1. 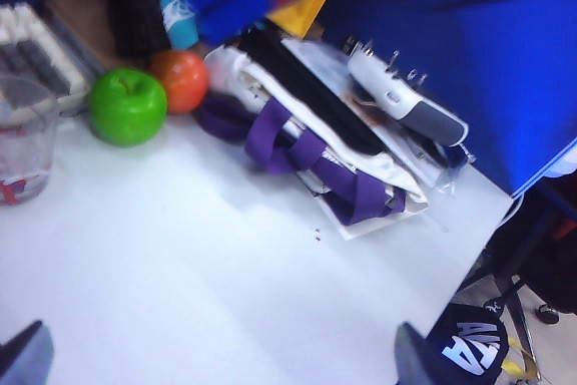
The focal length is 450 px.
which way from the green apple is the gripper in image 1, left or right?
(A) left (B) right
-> (B) right
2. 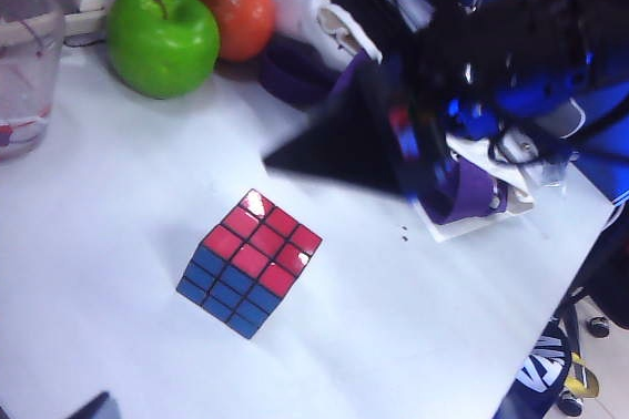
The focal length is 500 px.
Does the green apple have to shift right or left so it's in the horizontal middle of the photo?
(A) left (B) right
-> (B) right
